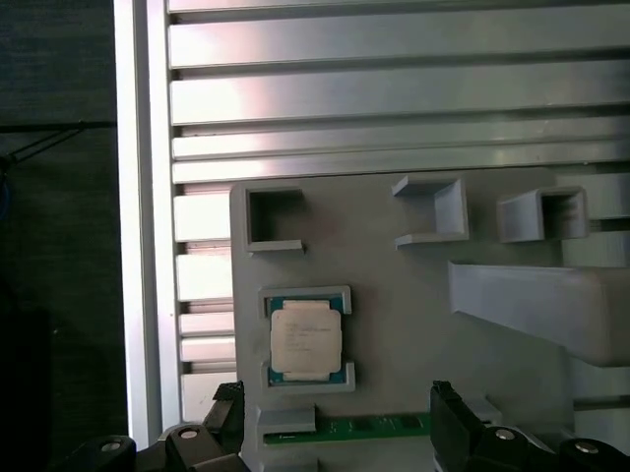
Prompt: Determine whether the cpu at pixel (x=306, y=338) or the spot at (x=79, y=157) is closer to the camera. Reply in plain English.
Response: Comparing the cpu at pixel (x=306, y=338) and the spot at (x=79, y=157), the smaller distance from the camera belongs to the cpu at pixel (x=306, y=338).

Prompt: So how far is the spot at (x=445, y=260) from the cpu at pixel (x=306, y=338)? Reply in plain English.
Response: Between the spot at (x=445, y=260) and the cpu at pixel (x=306, y=338), the distance is 10.4 cm.

Prompt: Estimate, in the real 3D scene, the distance from the spot at (x=64, y=208) to the spot at (x=79, y=157). Reply in plain English.
Response: The Euclidean distance from the spot at (x=64, y=208) to the spot at (x=79, y=157) measures 15.5 cm.

Prompt: Which lies at the greater depth: the spot at (x=27, y=287) or the spot at (x=300, y=266)? Reply in plain English.
Response: From the camera's viewpoint, the farther of the spot at (x=27, y=287) and the spot at (x=300, y=266) is the spot at (x=27, y=287).

Prompt: Guess how far the spot at (x=357, y=170) is from the lens. Reply in plain English.
Response: The spot at (x=357, y=170) sits 26.5 cm from the camera.

